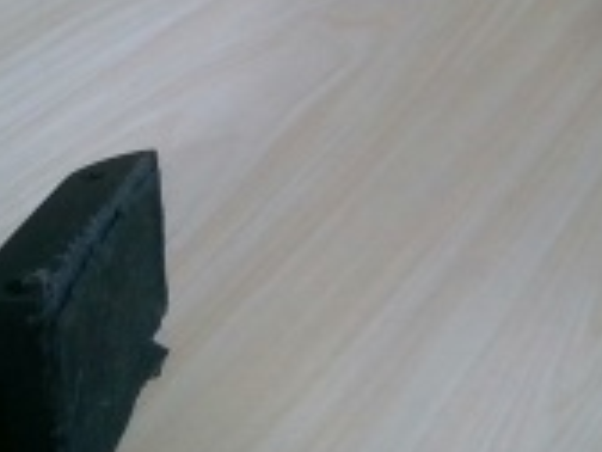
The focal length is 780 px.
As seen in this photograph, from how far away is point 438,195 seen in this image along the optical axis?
33.8 cm

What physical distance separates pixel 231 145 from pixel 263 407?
102mm

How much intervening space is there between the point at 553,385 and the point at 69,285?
0.938 ft

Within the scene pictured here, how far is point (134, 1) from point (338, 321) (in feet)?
0.510

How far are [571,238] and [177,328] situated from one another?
7.35 inches

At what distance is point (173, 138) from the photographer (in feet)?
1.000

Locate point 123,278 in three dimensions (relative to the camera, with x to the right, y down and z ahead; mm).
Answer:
(-19, 6, 87)

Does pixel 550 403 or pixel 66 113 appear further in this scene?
pixel 550 403

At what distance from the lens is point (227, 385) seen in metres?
0.279

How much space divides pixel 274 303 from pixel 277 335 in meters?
0.012

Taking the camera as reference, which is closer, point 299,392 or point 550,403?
point 299,392

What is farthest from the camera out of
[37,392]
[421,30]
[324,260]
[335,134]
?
[421,30]

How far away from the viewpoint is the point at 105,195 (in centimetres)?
8.8

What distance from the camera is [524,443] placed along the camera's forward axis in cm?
31.0

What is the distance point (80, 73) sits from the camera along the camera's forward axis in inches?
11.83

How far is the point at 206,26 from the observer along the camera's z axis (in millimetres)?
328

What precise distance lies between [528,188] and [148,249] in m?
0.291

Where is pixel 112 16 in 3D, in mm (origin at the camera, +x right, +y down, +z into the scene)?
(-76, -86, 315)

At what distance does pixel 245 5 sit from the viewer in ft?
1.114

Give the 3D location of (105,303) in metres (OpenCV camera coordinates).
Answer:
(-0.020, 0.008, 0.082)

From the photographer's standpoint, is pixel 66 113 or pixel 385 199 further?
pixel 385 199

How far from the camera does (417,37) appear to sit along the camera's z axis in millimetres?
368

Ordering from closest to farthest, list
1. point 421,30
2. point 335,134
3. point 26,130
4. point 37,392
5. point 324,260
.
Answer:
point 37,392 → point 26,130 → point 324,260 → point 335,134 → point 421,30
